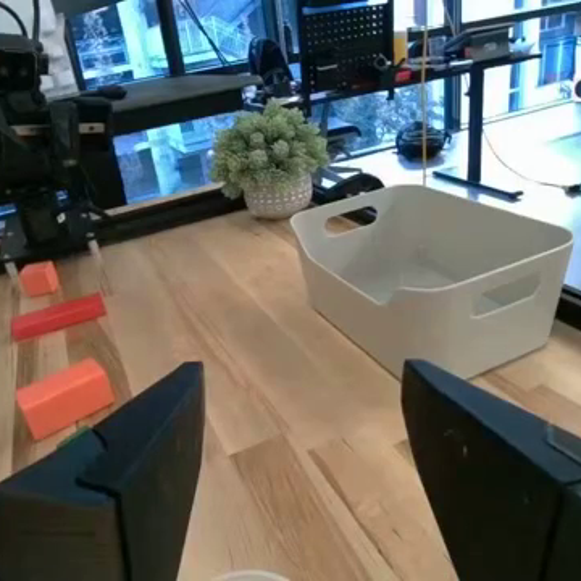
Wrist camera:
A ruler laid along the orange block located at [73, 394] would read about 2.3 inches.
Measured from the camera, the orange block located at [73, 394] is 14.7 inches away.
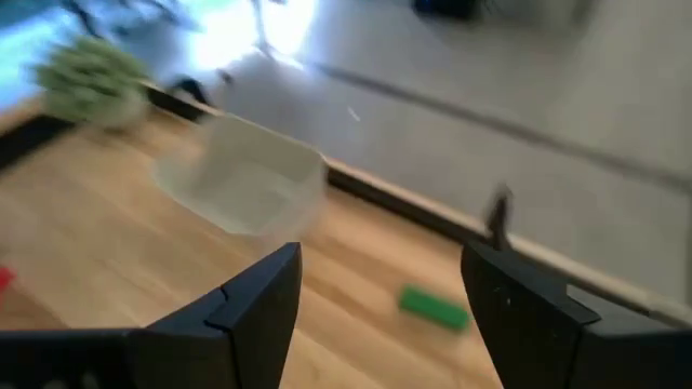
Measured from the camera, the white bin is 20.5 inches away.
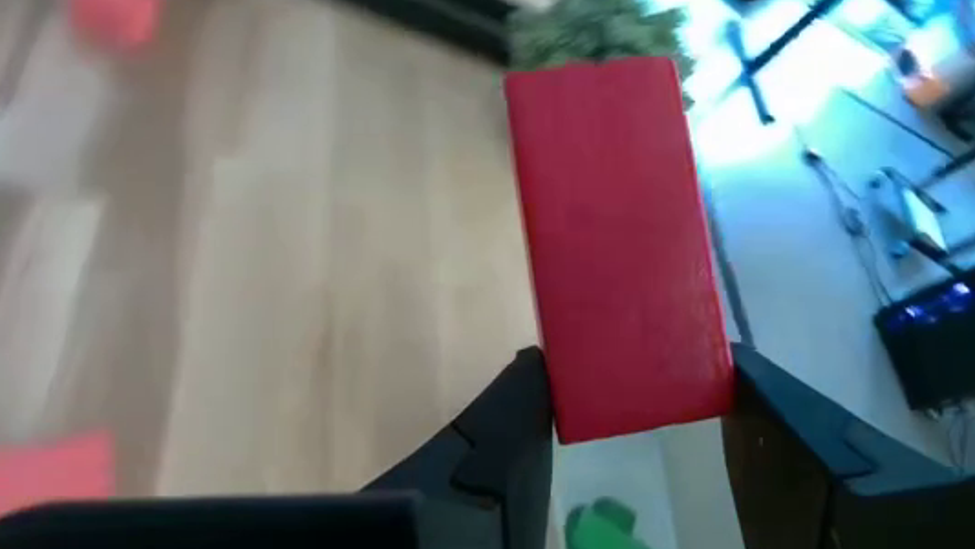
Measured from the camera, the red block located at [615, 226] is 3.8 inches away.
